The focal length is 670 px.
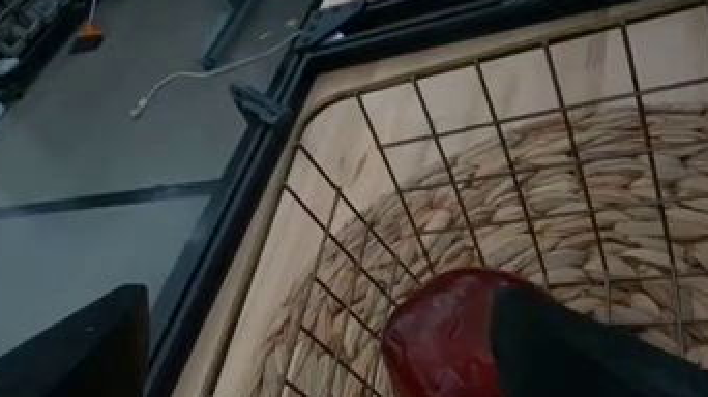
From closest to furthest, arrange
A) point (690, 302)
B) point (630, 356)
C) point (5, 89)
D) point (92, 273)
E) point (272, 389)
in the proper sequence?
1. point (630, 356)
2. point (690, 302)
3. point (272, 389)
4. point (92, 273)
5. point (5, 89)

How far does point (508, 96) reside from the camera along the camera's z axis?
48.8 centimetres

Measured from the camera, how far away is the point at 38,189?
8.858 ft

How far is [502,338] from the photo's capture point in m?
0.108

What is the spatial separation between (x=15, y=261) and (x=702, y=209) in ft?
8.073

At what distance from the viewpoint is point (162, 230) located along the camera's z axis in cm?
209.8

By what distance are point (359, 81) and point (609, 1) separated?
19.9 cm

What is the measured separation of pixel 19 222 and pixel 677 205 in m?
2.653

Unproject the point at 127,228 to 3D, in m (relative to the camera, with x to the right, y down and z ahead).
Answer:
(-0.766, 0.101, 2.189)

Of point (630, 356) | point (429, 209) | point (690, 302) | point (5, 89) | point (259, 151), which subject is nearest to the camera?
point (630, 356)

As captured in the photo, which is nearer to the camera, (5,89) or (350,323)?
(350,323)

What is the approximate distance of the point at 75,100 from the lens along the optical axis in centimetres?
321.2

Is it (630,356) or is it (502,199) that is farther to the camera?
(502,199)

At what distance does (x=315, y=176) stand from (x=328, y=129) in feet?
0.189

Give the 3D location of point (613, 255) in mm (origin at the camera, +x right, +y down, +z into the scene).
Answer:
(129, 29, 354)

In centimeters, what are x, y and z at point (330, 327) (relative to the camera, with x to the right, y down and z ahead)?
(-1.5, 7.7, 39.8)

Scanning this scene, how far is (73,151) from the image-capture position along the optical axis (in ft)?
9.186

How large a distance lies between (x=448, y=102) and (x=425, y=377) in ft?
0.933

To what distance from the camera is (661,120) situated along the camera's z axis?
0.404 m

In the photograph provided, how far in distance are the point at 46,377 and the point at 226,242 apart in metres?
0.427

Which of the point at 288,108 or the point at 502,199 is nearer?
the point at 502,199

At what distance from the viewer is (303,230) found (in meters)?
0.478

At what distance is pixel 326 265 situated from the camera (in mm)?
438
